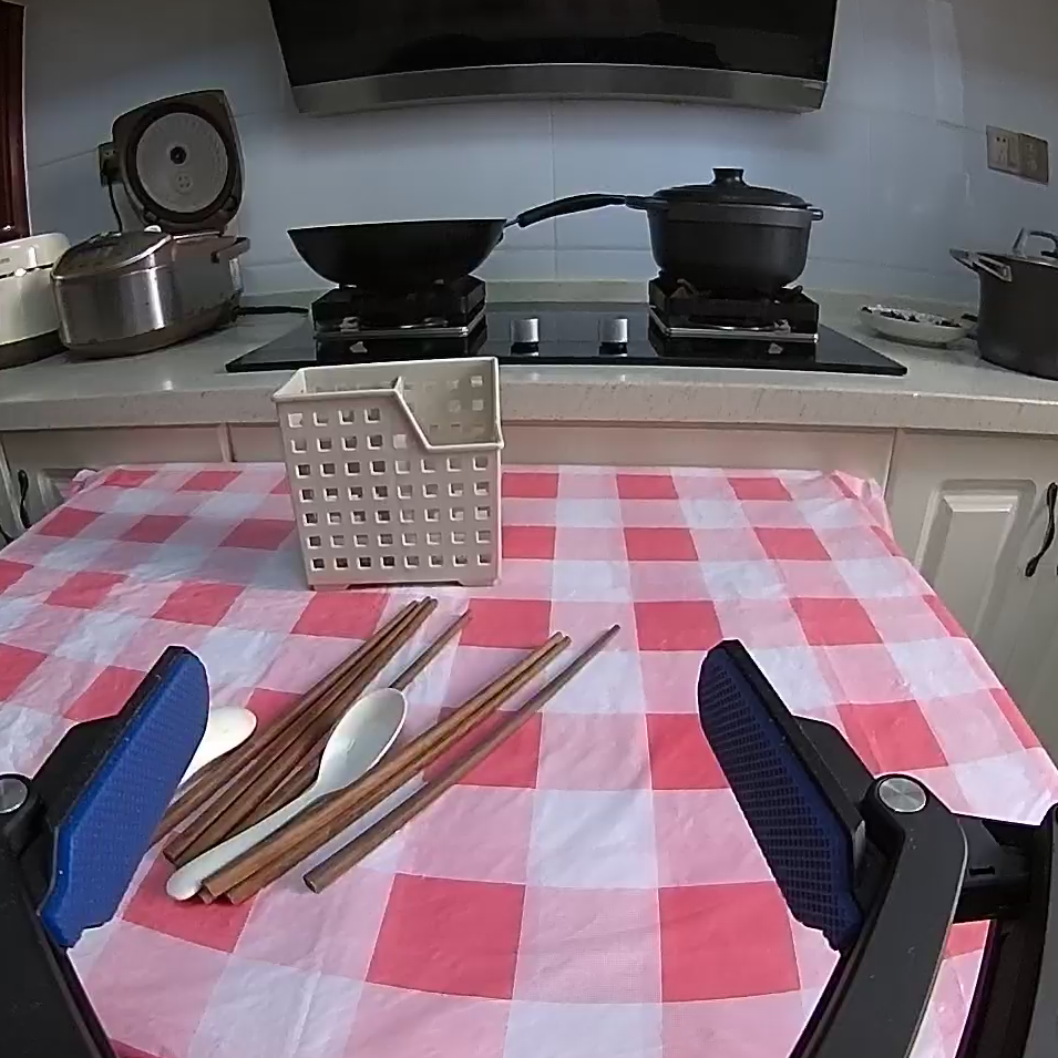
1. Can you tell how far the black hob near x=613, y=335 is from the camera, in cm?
~73.6 centimetres.
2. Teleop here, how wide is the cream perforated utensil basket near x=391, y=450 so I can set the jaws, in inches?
~5.6 inches.
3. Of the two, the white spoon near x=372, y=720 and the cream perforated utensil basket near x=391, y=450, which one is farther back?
The cream perforated utensil basket.
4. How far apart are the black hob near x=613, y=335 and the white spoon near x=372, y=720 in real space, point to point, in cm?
~53.6 centimetres.
